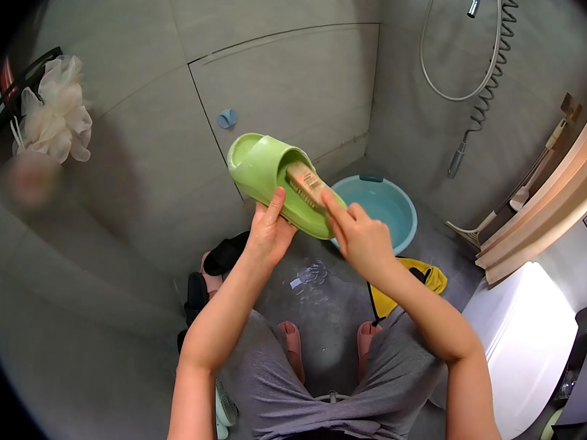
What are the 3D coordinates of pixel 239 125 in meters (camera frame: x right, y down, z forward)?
(-0.166, -0.283, 0.631)

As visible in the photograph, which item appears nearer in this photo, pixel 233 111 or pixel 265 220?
pixel 265 220

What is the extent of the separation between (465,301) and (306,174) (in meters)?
0.844

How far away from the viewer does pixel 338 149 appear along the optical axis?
1.032 metres

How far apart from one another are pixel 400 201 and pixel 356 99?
18.66 inches

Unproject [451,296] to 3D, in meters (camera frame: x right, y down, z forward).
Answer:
(0.620, 0.312, 0.696)

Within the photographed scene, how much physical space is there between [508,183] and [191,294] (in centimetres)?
124.8

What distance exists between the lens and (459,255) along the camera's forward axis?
0.789 metres

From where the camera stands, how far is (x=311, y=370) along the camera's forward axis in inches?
25.43

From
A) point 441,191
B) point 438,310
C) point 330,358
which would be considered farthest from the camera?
point 441,191

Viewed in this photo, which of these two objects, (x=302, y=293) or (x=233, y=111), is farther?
(x=302, y=293)

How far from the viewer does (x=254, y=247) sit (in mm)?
336

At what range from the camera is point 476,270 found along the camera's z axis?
727 mm

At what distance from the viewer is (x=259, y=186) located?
36.6 centimetres

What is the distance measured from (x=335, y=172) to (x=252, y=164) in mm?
849

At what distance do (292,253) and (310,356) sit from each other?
0.448 metres

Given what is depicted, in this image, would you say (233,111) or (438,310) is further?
(233,111)

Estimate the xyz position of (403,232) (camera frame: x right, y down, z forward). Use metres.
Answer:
(0.447, 0.052, 0.848)

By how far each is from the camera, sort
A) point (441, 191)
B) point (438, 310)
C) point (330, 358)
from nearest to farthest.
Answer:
point (438, 310), point (330, 358), point (441, 191)

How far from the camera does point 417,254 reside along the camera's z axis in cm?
84.8

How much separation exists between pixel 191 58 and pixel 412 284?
64.8 centimetres

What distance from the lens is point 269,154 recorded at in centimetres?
34.2

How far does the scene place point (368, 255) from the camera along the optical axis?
293 millimetres
